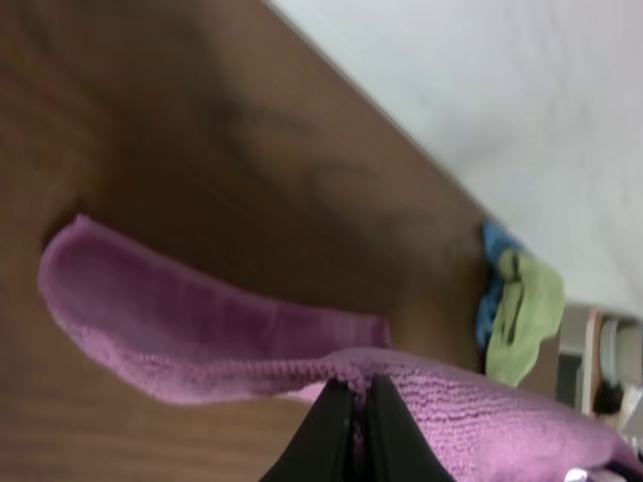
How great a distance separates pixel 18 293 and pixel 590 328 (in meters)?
1.259

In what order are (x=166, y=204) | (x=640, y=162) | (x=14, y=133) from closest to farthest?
(x=14, y=133)
(x=166, y=204)
(x=640, y=162)

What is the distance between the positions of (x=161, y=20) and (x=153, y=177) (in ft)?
0.302

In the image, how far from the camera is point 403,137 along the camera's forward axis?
448 millimetres

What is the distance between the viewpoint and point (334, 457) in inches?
2.39

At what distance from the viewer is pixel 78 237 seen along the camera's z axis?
0.745 feet

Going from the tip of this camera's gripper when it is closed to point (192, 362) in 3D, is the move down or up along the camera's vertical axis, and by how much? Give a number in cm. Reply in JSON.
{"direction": "down", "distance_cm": 3.8}

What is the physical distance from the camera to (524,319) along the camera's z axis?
56.5cm

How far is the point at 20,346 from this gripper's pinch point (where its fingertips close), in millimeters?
186

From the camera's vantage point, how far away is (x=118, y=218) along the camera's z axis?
242 mm

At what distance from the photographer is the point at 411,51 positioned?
36.5 centimetres

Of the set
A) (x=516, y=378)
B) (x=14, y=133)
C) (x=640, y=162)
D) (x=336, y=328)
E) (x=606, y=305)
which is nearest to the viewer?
(x=14, y=133)

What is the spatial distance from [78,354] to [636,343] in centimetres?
133.7

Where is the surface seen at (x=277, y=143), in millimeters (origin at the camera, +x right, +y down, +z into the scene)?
(-31, -71, 324)

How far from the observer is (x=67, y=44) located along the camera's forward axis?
0.225 meters

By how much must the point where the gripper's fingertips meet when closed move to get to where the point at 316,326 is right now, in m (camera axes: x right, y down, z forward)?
(-0.010, 0.034, 0.252)

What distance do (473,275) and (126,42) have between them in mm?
480

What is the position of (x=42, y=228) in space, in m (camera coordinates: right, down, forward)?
(-0.132, -0.006, 0.216)

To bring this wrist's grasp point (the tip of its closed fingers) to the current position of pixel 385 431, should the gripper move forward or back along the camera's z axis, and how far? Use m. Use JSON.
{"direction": "back", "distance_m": 0.028}

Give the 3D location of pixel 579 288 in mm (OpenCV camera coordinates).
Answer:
(603, 111, 969)

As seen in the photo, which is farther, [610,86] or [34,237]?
[610,86]

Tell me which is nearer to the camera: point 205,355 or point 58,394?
point 58,394

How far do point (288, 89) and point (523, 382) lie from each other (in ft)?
2.083

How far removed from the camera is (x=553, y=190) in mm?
555

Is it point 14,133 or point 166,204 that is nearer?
point 14,133

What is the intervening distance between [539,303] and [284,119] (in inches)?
17.21

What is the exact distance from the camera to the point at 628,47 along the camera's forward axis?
32.3cm
